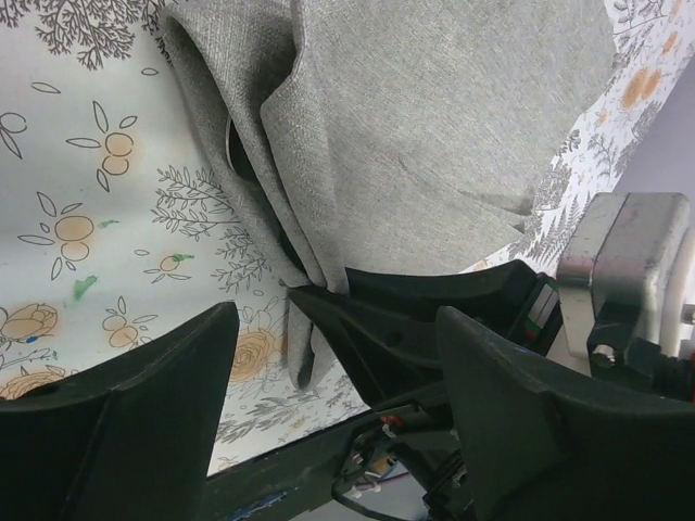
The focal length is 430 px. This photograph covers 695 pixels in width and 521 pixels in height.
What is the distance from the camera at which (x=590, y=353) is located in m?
0.110

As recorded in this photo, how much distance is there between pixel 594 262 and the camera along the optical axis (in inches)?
4.33

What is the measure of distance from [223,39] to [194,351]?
0.110 meters

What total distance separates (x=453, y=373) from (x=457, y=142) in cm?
19.5

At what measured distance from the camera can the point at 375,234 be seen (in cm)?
27.6

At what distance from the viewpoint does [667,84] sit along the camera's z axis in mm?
462

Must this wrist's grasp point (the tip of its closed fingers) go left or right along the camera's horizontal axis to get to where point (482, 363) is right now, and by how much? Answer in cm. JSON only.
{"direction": "right", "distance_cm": 3.6}

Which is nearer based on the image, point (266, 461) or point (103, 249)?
point (103, 249)

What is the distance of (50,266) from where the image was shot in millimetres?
163

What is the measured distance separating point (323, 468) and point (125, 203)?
0.340 metres

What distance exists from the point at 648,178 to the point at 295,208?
54.9 centimetres

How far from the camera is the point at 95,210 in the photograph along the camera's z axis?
0.532ft

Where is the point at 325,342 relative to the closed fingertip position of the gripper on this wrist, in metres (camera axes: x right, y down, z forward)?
(-0.007, 0.028, 0.103)

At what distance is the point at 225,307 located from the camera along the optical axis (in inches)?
5.51

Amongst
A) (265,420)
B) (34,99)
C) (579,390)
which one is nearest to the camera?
(579,390)

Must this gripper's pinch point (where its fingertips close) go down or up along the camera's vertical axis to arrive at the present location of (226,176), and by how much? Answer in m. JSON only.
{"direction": "up", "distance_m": 0.055}

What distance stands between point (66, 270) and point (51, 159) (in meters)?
0.046

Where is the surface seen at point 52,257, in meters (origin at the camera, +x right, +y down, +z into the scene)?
(-0.110, -0.003, 0.161)

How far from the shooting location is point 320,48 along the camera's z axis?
7.28 inches

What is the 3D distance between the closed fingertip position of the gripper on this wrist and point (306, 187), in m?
0.058

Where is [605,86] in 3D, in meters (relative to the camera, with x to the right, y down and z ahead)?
(0.233, -0.156, 0.369)

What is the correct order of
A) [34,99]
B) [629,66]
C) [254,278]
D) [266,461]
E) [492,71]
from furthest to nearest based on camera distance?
[629,66] → [266,461] → [492,71] → [254,278] → [34,99]

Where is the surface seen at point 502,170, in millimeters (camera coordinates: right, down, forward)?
(129, -74, 334)

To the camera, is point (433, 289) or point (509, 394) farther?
point (433, 289)

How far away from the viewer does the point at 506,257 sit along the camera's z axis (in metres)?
0.428

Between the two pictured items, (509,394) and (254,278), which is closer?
(509,394)

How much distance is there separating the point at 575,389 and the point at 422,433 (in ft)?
0.421
